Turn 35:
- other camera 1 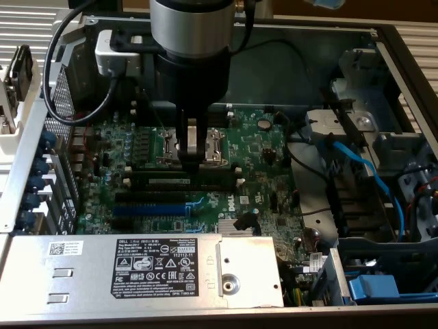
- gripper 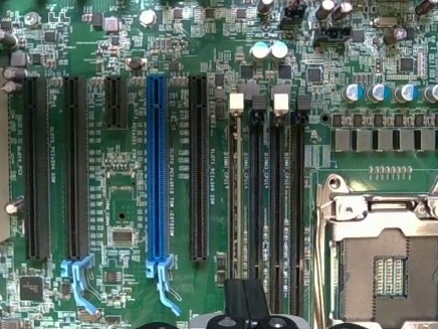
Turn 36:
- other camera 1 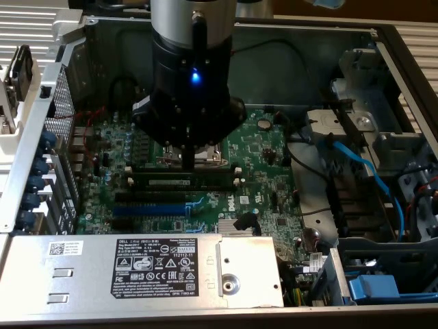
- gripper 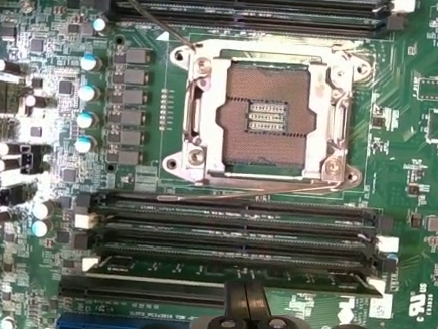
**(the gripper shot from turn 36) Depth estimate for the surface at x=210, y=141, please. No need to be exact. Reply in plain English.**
Estimated at 20 centimeters.

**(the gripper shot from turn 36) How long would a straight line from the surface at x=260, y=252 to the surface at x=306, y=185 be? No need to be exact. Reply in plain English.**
Just about 4 centimeters.

